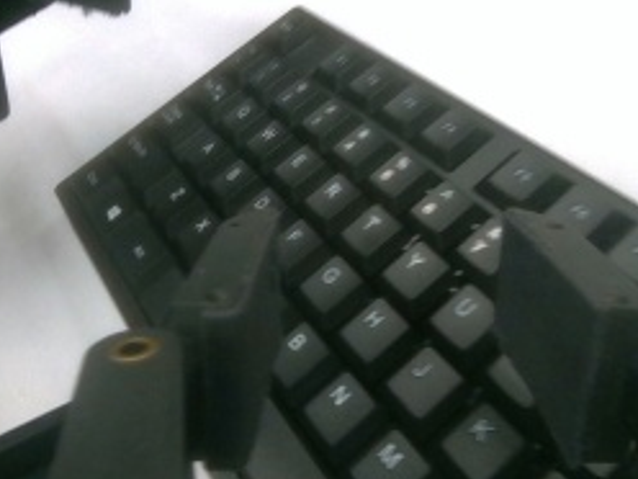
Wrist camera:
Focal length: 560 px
How far away does the point at (564, 263) sit from the point where this was shot (centimetres)?
roughly 8.0 cm

What is the depth value of the point at (520, 39) (centimetres)?
roughly 21.6 cm

Could you estimate how far the point at (451, 220) is from the camera (centimetres)?
roughly 15.4 cm

Distance from the point at (132, 209) to the point at (634, 132) (centimetres)?
roughly 17.2 cm

Determine the distance from the point at (219, 364) to the point at (520, 39). (in centimetres)
roughly 19.7 cm

Depth of the point at (132, 209) from the viewer (centimetres)?
roughly 19.8 cm

I'd like the distance from the camera to the point at (219, 364). (in centimetres)
roughly 7.1 cm

